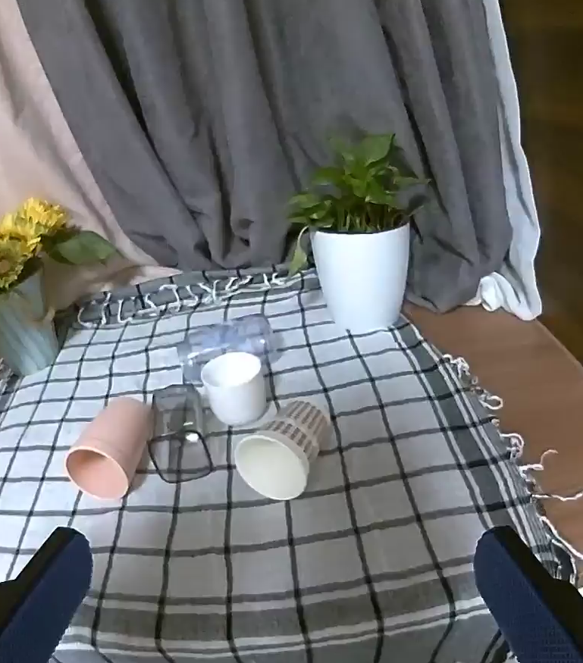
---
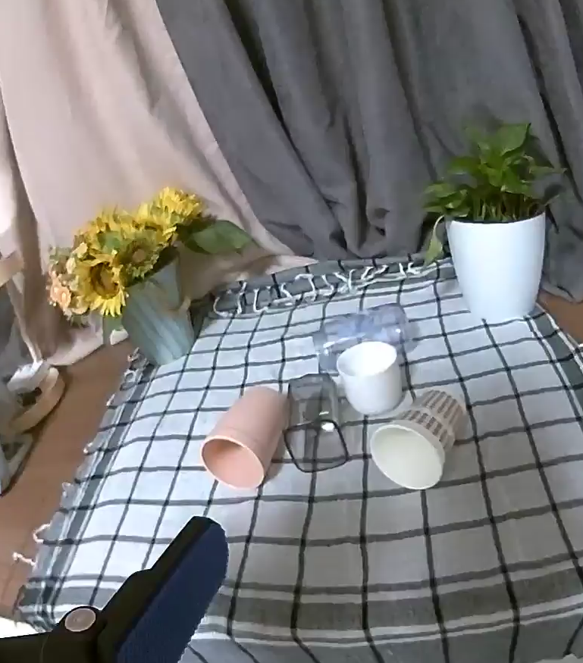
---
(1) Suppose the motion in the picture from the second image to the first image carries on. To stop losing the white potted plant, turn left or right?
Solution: left
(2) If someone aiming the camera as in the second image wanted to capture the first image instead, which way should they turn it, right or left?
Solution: right
